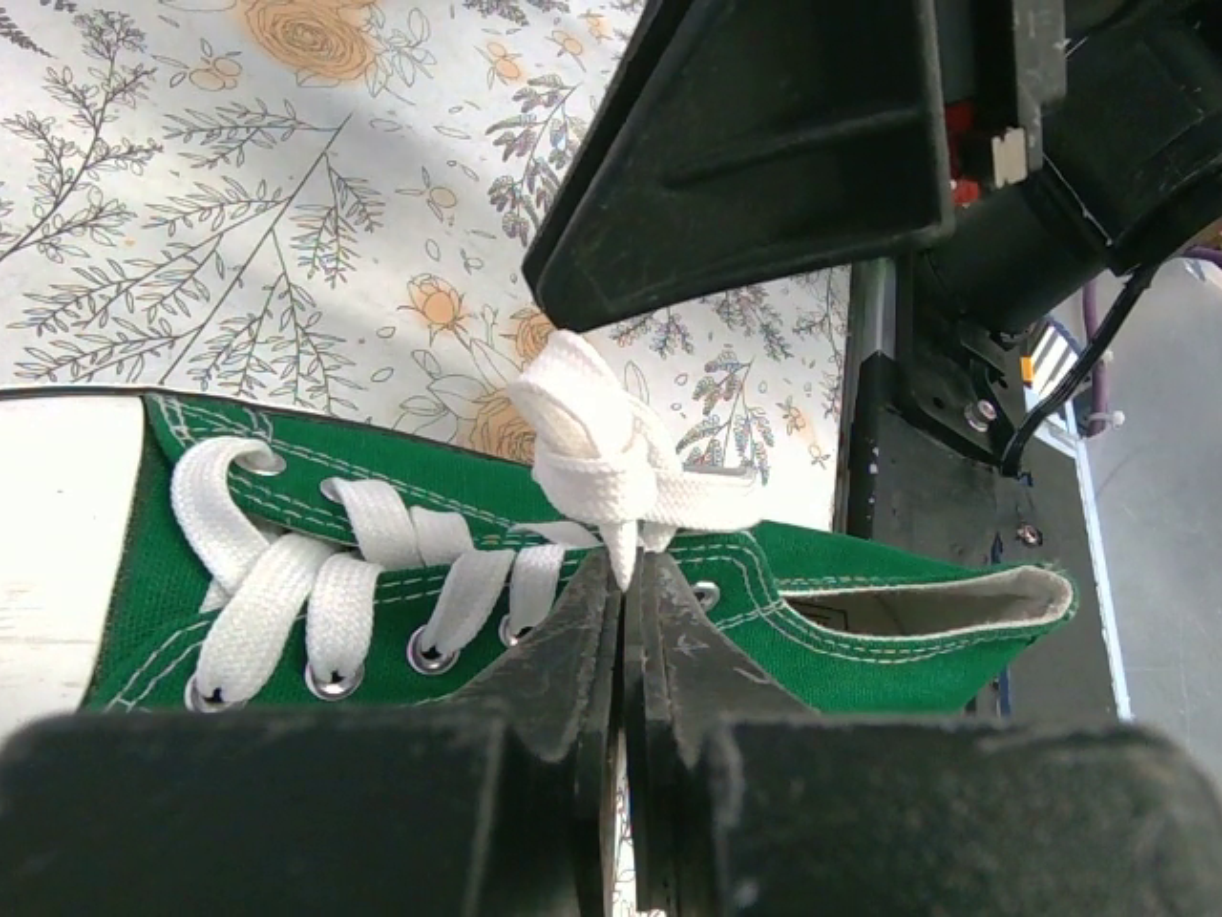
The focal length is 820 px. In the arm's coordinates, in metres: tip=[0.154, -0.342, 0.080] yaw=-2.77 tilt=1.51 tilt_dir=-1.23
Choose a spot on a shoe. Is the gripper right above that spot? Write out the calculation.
Shoe: at (121, 549)
Spot straight below the gripper: (633, 570)
Gap right in the picture ≈ -0.082 m
Gap up in the picture ≈ -0.004 m
Picture right, in the arm's axes = (cos(yaw), sin(yaw)) = (cos(-2.77), sin(-2.77)) = (-0.932, -0.363)
Picture up, in the arm's axes = (-sin(yaw), cos(yaw)) = (0.363, -0.932)
Move = gap right · picture right + gap up · picture up = -0.082 · (-0.932, -0.363) + (-0.004) · (0.363, -0.932) = (0.075, 0.033) m
Goal = tip + move = (0.154, -0.342) + (0.075, 0.033) = (0.229, -0.309) m
Distance to move = √(0.075² + 0.033²) = 0.082 m
Lined up (within 0.02 m)? 0.082 ≥ 0.02, so no
